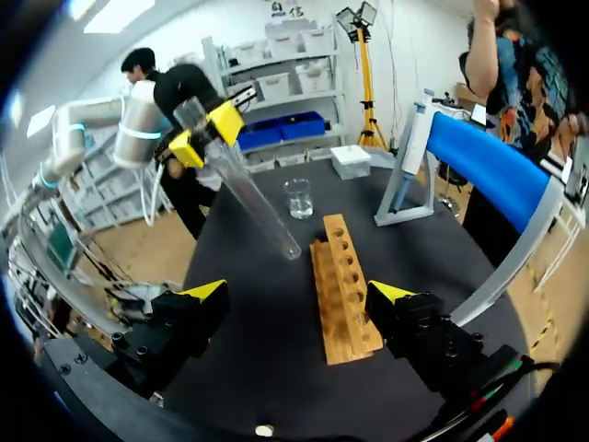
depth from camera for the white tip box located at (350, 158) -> About 57.3 cm
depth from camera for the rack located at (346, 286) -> About 23.7 cm
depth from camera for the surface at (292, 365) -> About 22.9 cm
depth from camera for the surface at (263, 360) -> About 23.8 cm
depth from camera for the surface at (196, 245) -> About 47.4 cm
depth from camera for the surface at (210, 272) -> About 39.5 cm
